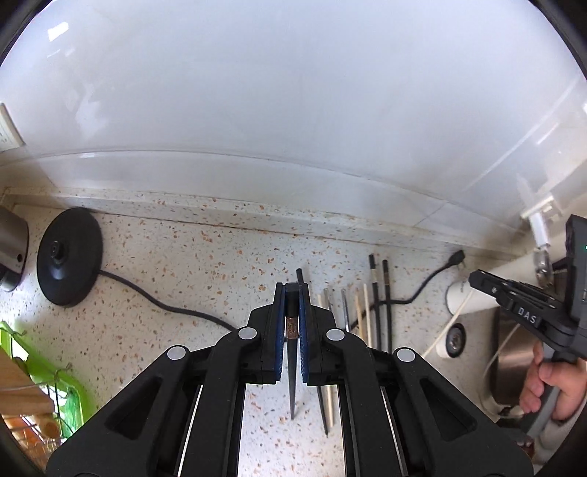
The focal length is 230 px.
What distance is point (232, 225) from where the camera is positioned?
30.2 centimetres

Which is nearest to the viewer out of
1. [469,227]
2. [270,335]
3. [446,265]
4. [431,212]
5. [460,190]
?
[270,335]

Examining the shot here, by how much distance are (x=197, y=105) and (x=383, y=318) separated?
0.346 metres

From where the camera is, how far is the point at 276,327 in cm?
8.6

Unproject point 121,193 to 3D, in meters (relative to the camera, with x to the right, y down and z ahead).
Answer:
(-0.228, -0.062, 0.242)

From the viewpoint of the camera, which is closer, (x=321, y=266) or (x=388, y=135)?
(x=388, y=135)

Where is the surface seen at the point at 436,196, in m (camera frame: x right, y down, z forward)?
(0.186, -0.054, 0.240)

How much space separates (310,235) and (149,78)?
10.94 inches

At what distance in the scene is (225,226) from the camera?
30.6cm

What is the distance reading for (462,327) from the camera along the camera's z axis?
0.970 feet

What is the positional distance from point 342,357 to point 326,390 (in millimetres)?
243

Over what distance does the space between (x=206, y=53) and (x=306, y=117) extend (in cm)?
9.1

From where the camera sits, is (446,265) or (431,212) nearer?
(431,212)

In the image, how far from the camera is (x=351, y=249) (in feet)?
1.102

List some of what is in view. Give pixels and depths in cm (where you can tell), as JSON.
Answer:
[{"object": "black chopstick", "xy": [292, 381]}, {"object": "speckled counter", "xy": [183, 257], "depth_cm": 27.9}]

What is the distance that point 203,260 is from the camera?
0.284 meters

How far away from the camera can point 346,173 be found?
22.0 cm

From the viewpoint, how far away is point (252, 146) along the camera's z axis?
19.0 centimetres
